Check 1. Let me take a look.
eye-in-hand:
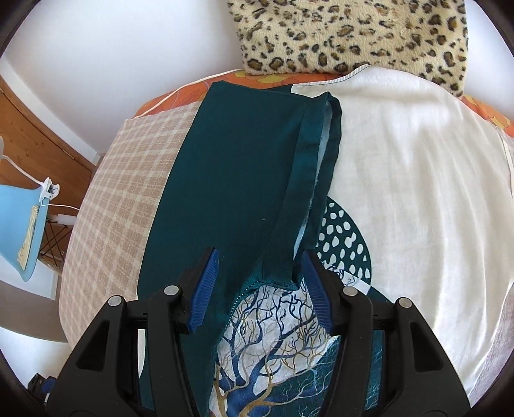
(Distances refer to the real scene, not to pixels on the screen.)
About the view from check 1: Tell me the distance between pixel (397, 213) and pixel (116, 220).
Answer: about 33.0cm
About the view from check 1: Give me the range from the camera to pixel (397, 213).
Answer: about 12.3cm
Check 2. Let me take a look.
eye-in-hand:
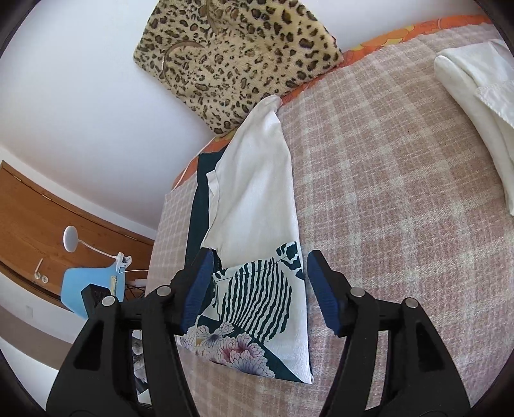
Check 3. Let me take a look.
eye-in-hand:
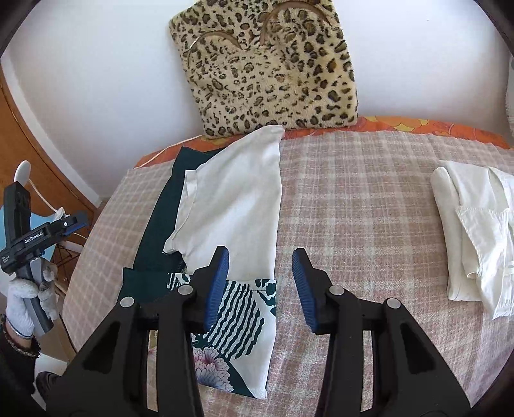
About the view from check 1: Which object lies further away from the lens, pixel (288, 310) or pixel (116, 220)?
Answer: pixel (116, 220)
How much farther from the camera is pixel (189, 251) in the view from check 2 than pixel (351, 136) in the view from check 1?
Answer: 17.9cm
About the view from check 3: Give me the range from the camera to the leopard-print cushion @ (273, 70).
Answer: about 32.3cm
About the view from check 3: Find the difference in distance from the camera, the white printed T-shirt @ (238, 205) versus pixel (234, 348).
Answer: about 12.3cm
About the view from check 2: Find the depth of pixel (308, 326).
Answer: about 14.5cm
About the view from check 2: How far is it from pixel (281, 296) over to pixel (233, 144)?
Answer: about 28.5cm
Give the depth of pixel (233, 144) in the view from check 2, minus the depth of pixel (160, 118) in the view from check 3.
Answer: -20.4cm
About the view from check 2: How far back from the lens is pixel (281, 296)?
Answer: about 17.2cm
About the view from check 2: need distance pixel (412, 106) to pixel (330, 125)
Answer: about 11.2cm
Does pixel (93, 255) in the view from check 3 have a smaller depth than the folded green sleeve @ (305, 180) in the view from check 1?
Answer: nope
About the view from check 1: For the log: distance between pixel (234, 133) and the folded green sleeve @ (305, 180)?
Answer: about 9.9cm
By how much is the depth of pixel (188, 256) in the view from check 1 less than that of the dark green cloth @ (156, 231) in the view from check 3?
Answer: 16.2cm
